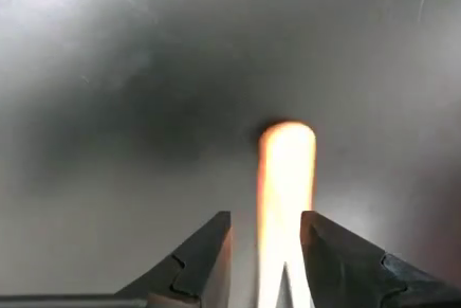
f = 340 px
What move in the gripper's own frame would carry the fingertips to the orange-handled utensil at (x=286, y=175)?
right 1.0 cm, up 0.5 cm and forward 3.2 cm
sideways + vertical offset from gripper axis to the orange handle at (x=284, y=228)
right 1.1 cm and down 2.0 cm
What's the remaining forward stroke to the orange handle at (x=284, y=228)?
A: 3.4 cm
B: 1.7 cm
A
